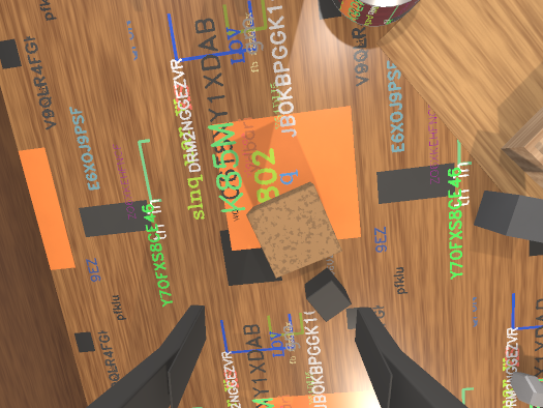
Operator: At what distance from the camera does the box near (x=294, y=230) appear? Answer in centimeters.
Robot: The distance between the lens and the box near (x=294, y=230) is 20.5 centimeters.
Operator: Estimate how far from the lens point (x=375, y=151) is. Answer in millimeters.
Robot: Seen from the camera, point (x=375, y=151) lies at a depth of 229 millimeters.
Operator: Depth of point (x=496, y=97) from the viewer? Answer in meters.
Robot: Measured from the camera, point (x=496, y=97) is 0.212 meters away.
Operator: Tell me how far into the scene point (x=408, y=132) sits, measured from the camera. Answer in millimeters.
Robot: From where the picture was taken, point (x=408, y=132) is about 224 millimeters away.
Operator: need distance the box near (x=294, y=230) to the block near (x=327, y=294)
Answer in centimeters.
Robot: The distance from the box near (x=294, y=230) to the block near (x=327, y=294) is 7.1 centimeters.
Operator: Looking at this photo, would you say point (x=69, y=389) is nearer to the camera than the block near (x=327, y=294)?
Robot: No.
